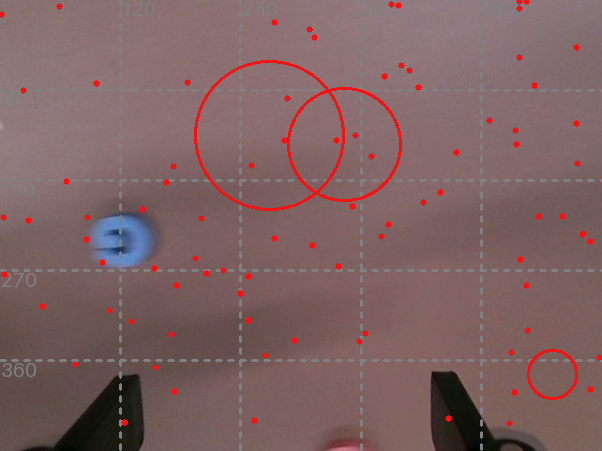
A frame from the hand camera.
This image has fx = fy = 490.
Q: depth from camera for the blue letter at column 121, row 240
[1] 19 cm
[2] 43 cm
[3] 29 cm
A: 3
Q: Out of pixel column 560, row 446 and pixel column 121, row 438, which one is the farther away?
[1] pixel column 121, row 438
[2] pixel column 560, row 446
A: 2
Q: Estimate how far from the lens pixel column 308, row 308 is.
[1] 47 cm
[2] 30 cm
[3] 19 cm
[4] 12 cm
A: 2
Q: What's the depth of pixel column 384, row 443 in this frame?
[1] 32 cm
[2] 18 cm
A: 1
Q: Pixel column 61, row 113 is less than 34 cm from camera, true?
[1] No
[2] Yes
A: 2
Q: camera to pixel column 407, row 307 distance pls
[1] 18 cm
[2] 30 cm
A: 2
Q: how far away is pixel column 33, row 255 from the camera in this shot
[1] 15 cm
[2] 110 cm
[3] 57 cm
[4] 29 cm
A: 4
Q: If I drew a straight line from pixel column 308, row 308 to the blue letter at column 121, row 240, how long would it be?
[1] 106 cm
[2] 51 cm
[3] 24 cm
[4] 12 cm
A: 4
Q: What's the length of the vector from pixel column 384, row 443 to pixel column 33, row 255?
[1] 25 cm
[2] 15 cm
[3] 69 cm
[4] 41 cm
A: 1
